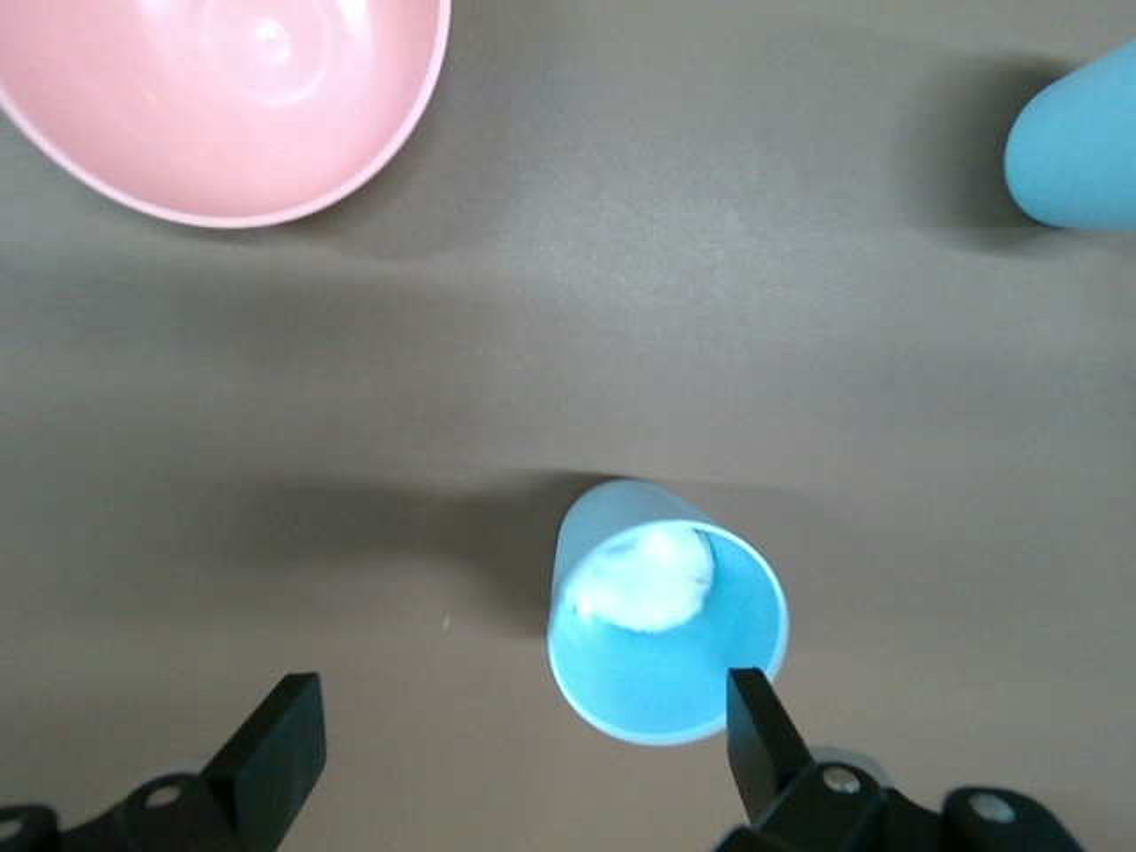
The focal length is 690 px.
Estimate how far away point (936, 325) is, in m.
0.28
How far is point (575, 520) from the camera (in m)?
0.25
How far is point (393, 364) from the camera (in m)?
0.26
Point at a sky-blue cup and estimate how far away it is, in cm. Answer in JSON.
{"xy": [641, 673], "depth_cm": 24.8}
